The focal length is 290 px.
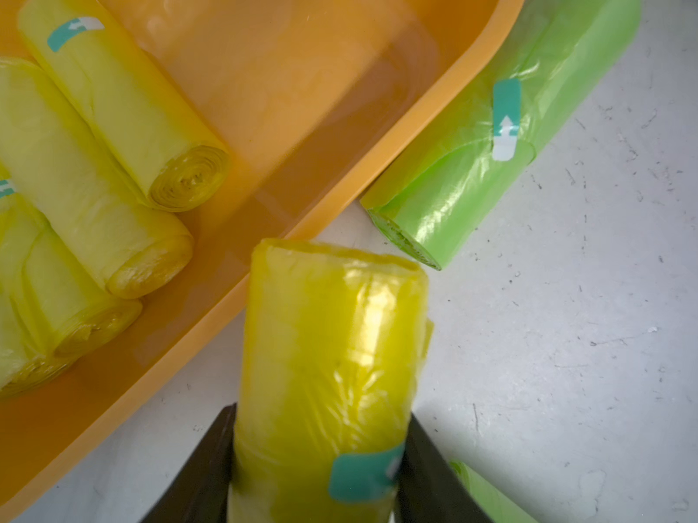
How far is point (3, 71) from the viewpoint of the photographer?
0.142 m

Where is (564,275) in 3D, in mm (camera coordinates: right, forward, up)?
(112, 162, -7)

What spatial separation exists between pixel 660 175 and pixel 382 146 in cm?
15.5

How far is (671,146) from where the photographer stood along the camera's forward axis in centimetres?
15.8

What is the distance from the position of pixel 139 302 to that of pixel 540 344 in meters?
0.232

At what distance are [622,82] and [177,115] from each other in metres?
0.227

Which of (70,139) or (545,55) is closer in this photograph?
(545,55)

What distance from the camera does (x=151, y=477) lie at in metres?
0.188

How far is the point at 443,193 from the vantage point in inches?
4.78

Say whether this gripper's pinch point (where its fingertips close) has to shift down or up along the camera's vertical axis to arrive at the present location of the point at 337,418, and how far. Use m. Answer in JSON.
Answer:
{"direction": "up", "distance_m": 0.017}

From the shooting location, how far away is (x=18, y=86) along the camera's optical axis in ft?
0.466

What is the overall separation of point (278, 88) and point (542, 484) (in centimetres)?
25.5

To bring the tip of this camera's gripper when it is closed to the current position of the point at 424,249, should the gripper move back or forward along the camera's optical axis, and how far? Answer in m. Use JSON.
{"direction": "forward", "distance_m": 0.034}

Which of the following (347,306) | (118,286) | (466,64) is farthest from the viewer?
(118,286)

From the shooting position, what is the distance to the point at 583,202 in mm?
162

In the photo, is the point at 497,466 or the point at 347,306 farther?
the point at 497,466

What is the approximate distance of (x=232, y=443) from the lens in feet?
0.264

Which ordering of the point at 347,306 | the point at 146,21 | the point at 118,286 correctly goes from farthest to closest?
the point at 146,21
the point at 118,286
the point at 347,306

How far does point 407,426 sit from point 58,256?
0.615ft

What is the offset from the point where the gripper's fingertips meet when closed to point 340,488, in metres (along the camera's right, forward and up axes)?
(0.005, -0.028, 0.001)

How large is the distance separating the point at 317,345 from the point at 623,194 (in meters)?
0.182

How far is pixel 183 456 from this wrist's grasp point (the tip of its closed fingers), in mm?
153

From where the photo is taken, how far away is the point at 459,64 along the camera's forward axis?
0.098m

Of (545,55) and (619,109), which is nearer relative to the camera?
(545,55)

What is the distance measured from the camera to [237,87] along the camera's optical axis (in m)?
0.180

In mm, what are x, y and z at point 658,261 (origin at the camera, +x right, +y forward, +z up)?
(154, 158, 0)

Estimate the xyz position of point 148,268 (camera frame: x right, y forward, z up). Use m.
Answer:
(-0.104, 0.145, -0.003)
